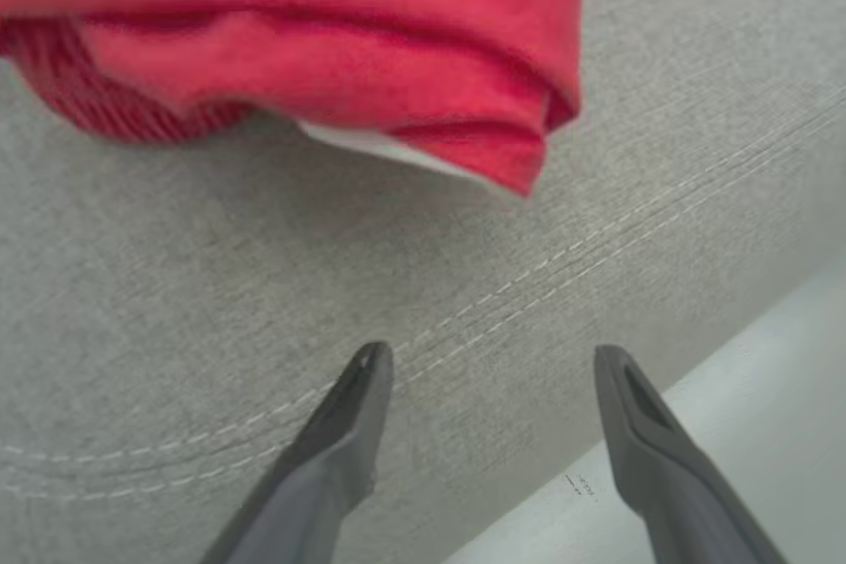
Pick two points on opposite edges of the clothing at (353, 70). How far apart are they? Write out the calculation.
Actual span ≈ 10.5 cm
Edges: (20, 70), (578, 70)
Span in the image = 578 − 20 = 558 px
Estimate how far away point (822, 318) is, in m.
0.465
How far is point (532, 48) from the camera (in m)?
0.087
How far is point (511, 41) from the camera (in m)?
0.085
